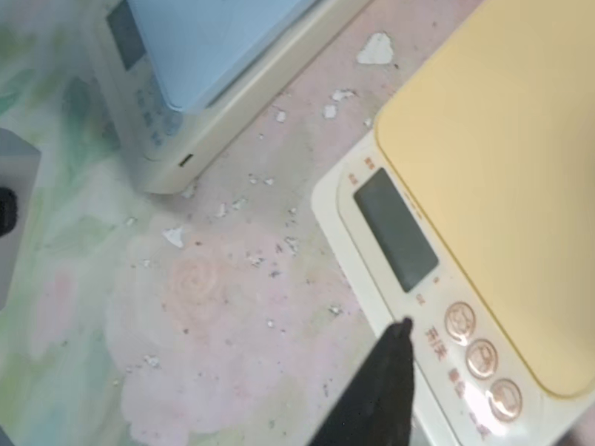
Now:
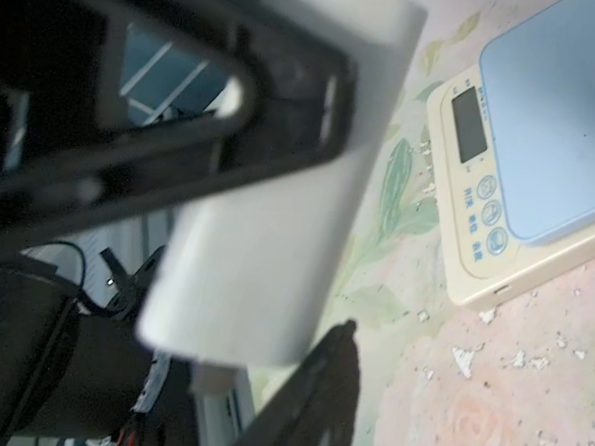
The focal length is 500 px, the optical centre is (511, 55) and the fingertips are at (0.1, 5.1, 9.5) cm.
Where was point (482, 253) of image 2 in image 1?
[161, 138]
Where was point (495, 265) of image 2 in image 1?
[173, 142]
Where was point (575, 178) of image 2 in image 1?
[221, 38]
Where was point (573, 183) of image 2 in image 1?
[220, 42]
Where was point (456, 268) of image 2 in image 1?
[140, 161]
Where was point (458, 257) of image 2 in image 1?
[139, 152]
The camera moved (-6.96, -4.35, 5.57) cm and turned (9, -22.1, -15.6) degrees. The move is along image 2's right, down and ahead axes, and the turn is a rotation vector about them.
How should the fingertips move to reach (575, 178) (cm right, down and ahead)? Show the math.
Same point in image 1: (221, 38)
Lens distortion: small
With the camera's turn undone = (221, 38) rotated by (-9, 22.1, 15.6) degrees = (442, 70)
Disparity in x = 442 − 575 = -133 px
Pixels from centre = 442 − 511 = -69 px
Depth = (focal length × move right − pixels from centre × move ahead) / disparity = (500 × (-6.96) − (-69) × 5.57) / (-133) = (-3480 − (-384.33)) / (-133) = -3095.67 / (-133) = 23.3 cm
Right of the camera ≈ 3.0 cm
Down from the camera ≈ 5.3 cm
Offset = (right, down, depth) − fingertips = (3.0, 5.3, 23.3) − (0.1, 5.1, 9.5) = (2.9, 0.2, 13.8) cm
Between the fingers? no
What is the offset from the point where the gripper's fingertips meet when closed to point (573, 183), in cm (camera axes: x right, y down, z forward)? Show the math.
Same point in image 1: (220, 42)
Lens distortion: small
With the camera's turn undone = (220, 42) rotated by (-9, 22.1, 15.6) degrees = (440, 74)
Disparity in x = 440 − 573 = -133 px
Pixels from centre = 440 − 511 = -71 px
Depth = (focal length × move right − pixels from centre × move ahead) / disparity = (500 × (-6.96) − (-71) × 5.57) / (-133) = (-3480 − (-395.47)) / (-133) = -3084.53 / (-133) = 23.2 cm
Right of the camera ≈ 2.9 cm
Down from the camera ≈ 5.5 cm
Offset = (right, down, depth) − fingertips = (2.9, 5.5, 23.2) − (0.1, 5.1, 9.5) = (2.8, 0.4, 13.7) cm
Between the fingers? no
